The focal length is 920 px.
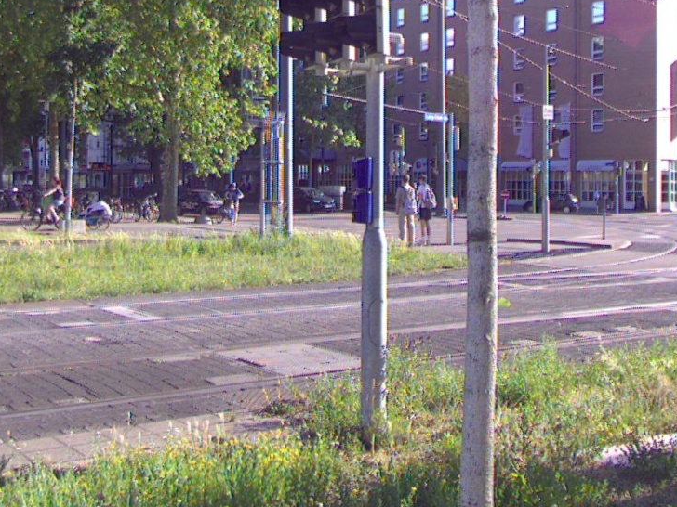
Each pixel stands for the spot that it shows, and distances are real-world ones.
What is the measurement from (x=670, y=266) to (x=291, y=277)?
7.84m

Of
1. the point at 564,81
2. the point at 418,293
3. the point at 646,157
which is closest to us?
the point at 418,293

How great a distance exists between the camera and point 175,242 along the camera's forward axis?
19.0 m

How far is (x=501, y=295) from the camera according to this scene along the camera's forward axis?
13.2 m

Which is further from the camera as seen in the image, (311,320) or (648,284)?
(648,284)

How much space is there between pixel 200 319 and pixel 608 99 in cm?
6756

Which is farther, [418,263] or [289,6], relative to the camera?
[418,263]

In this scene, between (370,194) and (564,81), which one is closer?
(370,194)

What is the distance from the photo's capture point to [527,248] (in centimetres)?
2189

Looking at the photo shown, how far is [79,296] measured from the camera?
12379 mm

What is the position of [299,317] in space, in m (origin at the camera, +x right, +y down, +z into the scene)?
(-0.47, 0.71, 10.86)

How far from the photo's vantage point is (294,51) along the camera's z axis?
19.7 feet

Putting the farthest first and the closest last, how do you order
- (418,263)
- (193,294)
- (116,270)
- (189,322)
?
1. (418,263)
2. (116,270)
3. (193,294)
4. (189,322)

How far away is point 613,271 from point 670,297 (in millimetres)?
3426

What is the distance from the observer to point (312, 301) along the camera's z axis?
12503 mm

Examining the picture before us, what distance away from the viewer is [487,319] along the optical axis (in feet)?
35.9

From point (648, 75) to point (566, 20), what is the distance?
8.68 metres

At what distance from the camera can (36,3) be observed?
99.0 ft

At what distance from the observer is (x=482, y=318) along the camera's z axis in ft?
35.9

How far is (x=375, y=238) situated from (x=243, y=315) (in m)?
5.17

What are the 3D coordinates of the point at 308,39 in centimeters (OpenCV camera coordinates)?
(-20, -132, 578)

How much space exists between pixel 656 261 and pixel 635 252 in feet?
8.21

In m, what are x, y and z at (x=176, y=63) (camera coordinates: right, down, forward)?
(-6.98, -7.86, 38.43)
